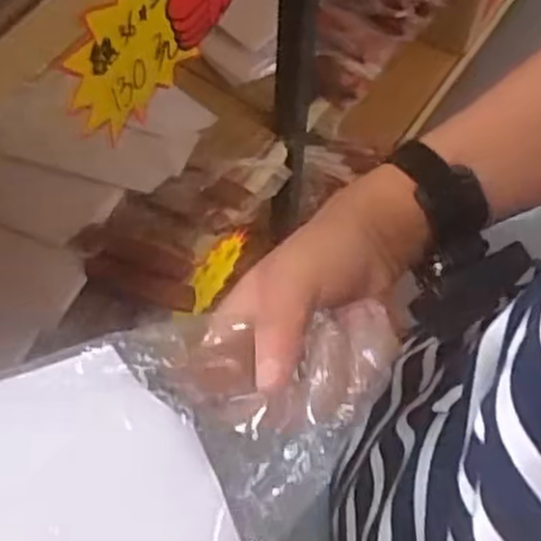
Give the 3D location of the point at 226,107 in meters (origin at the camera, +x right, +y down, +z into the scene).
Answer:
(-0.055, -0.201, 0.920)

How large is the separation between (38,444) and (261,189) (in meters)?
0.60

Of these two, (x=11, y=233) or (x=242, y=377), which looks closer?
(x=242, y=377)

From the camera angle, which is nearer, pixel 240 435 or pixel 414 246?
pixel 240 435

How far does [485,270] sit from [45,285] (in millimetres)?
507

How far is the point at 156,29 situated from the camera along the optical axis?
19.06 inches

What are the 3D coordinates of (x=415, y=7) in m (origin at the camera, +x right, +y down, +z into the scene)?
(0.178, -0.324, 0.906)

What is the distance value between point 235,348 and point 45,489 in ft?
0.31

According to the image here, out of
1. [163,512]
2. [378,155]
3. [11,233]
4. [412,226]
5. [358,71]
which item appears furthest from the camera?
[378,155]

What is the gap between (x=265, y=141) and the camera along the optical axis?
91.8 cm

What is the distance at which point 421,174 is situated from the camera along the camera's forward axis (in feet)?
1.36

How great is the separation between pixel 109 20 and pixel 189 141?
1.511ft

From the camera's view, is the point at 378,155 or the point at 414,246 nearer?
the point at 414,246

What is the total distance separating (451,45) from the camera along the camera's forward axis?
5.653 feet

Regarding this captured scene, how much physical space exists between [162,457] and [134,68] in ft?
0.90

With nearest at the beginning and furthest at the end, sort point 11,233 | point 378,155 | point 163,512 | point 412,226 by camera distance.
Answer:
point 163,512, point 412,226, point 11,233, point 378,155

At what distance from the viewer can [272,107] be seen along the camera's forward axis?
934mm

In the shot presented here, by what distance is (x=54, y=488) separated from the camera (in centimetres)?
30.0

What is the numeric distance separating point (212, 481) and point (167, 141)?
2.043 ft

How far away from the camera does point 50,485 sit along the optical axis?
0.30 m

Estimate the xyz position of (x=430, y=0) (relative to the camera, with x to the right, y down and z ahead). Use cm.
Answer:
(20.4, -34.3, 93.6)

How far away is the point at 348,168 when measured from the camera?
5.176 feet

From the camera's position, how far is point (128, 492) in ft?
1.02
